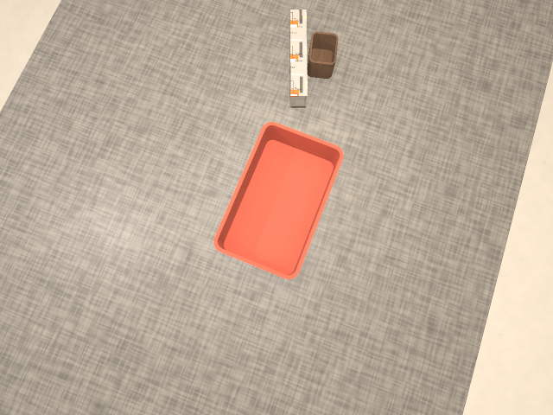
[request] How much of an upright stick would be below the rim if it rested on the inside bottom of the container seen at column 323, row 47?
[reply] Roughly 5 centimeters
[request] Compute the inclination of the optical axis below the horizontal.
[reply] Roughly 80 deg
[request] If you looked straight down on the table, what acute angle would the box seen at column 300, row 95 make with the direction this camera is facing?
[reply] Roughly 0 deg
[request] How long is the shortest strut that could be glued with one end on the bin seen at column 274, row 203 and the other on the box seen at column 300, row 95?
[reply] Roughly 7 centimeters
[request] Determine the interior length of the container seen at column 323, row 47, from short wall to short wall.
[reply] Roughly 6 centimeters
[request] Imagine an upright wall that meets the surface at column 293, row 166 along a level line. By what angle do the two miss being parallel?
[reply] Roughly 90 deg
